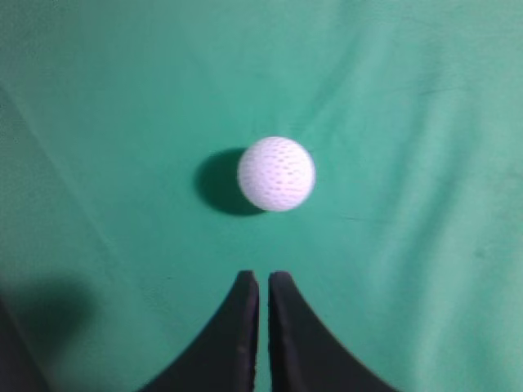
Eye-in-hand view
The white dimpled ball is roughly four centimetres across.
Ranking the green cloth and the white dimpled ball by depth, the farther comes out as the green cloth.
